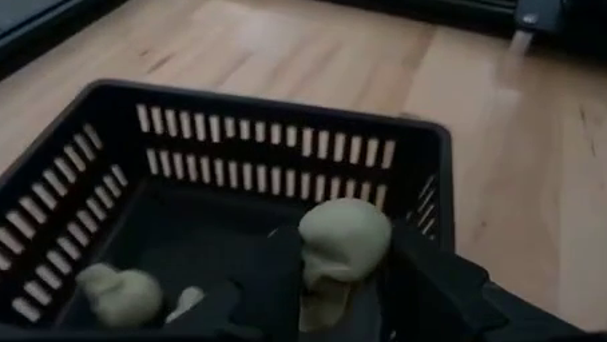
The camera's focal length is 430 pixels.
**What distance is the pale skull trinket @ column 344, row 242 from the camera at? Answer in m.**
Around 0.096 m

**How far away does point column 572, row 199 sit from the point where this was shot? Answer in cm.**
Around 21.0 cm

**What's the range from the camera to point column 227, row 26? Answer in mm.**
Around 336 mm

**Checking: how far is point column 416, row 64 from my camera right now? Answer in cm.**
Around 29.4 cm

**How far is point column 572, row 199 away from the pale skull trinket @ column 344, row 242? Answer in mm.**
Around 169 mm

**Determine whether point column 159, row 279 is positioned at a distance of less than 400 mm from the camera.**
Yes

